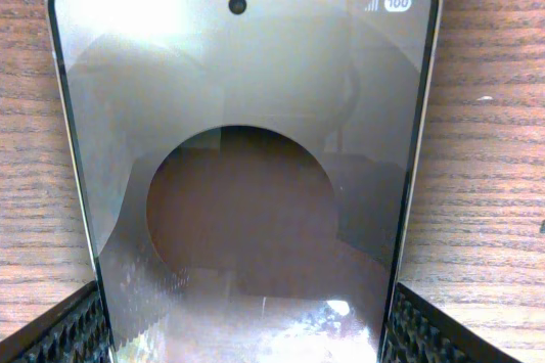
<question>At what distance from the camera does the phone at column 244, row 101 appear in millimetres?</question>
<answer>It's roughly 69 mm from the lens.</answer>
<question>What is the two-direction offset between the gripper axis and the phone at column 244, row 101 in millimetres?</question>
<answer>Move 1 mm to the left and 57 mm up.</answer>
